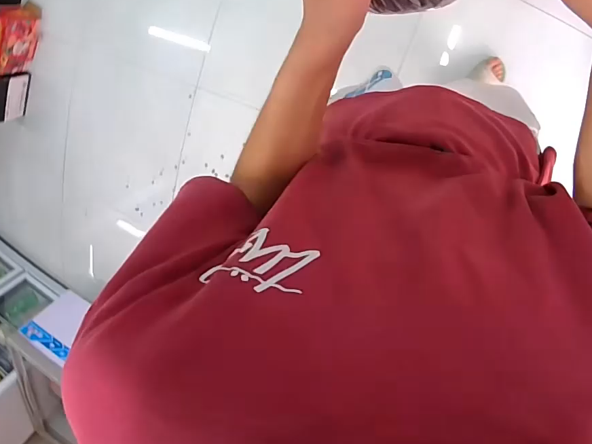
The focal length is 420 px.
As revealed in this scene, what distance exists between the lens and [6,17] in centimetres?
180.2

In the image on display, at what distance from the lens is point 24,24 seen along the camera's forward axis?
179.1cm

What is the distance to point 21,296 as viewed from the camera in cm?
247.7

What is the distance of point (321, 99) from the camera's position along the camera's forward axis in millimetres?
361

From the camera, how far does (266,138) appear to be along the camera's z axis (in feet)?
1.26

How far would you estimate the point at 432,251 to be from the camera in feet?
1.02

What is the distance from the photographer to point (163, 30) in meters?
1.71

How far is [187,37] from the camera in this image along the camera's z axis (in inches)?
66.93

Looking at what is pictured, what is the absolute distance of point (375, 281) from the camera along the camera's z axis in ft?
0.92
